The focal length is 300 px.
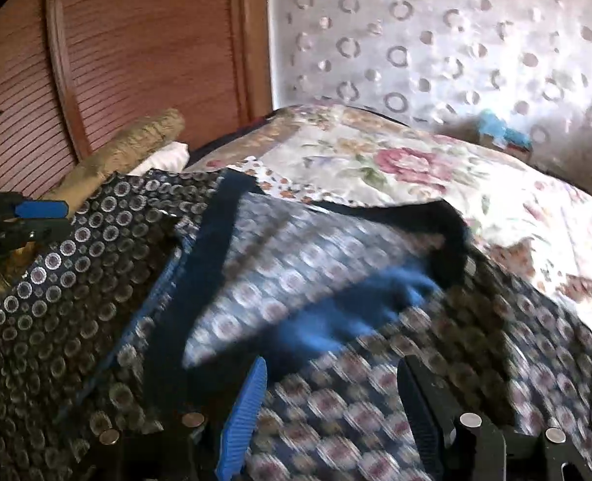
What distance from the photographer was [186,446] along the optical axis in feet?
0.194

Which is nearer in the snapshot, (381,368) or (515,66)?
(381,368)

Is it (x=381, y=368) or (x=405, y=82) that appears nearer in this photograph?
(x=381, y=368)

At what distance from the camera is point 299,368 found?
147mm

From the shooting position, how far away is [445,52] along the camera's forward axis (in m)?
1.309

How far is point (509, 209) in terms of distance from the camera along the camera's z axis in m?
0.702

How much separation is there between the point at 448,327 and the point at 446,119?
5.816 ft

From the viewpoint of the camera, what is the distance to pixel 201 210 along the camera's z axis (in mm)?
258

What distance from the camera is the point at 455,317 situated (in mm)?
157

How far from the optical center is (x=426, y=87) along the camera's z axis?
4.918 feet

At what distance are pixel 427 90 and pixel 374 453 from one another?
6.058 feet

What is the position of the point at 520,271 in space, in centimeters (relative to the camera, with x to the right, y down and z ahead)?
(41.7, 4.4, 45.8)

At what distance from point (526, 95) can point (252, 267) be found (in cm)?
181.7

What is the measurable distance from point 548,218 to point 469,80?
1090mm

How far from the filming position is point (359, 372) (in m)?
0.143

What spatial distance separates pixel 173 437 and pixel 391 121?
128.7 centimetres

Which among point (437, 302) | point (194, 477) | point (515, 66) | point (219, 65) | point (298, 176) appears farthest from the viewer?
point (515, 66)

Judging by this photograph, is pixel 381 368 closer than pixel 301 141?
Yes

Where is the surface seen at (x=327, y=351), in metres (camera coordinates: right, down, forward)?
(0.016, 0.058, 0.154)

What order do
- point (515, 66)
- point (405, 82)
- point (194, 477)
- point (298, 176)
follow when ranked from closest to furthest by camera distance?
point (194, 477) < point (298, 176) < point (515, 66) < point (405, 82)

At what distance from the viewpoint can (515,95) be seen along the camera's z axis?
48.09 inches

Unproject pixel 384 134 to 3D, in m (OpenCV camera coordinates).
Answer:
(0.319, -0.410, 1.071)

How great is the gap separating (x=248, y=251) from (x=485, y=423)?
179 millimetres
